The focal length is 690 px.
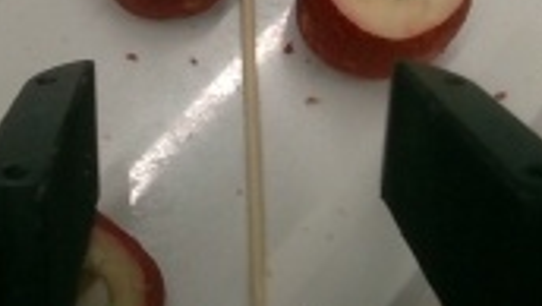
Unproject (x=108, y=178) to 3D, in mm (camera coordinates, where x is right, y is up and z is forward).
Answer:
(-30, -5, 127)

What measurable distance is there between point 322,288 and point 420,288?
17 millimetres

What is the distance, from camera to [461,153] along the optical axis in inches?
3.02

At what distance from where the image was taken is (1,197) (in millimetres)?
64

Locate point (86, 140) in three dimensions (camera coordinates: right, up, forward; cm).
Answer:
(-2.4, 0.2, 8.6)

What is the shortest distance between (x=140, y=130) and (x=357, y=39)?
0.044 m

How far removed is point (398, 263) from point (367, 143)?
0.023m

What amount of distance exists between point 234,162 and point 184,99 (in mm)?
16

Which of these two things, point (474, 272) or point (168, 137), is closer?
point (474, 272)

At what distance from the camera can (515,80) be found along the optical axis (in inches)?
5.65

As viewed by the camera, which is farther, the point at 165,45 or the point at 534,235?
the point at 165,45

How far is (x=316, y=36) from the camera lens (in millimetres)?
127

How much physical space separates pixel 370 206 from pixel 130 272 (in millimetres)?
49

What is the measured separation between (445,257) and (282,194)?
5.2 cm

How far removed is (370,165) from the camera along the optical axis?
0.134 metres

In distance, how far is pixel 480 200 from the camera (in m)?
0.074

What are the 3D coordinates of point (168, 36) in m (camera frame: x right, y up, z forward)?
(-0.021, 0.024, 0.136)

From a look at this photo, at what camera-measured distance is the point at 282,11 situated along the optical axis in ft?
0.461

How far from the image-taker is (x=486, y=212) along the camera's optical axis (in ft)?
0.239

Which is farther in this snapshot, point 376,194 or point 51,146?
point 376,194

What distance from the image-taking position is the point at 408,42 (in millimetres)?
121
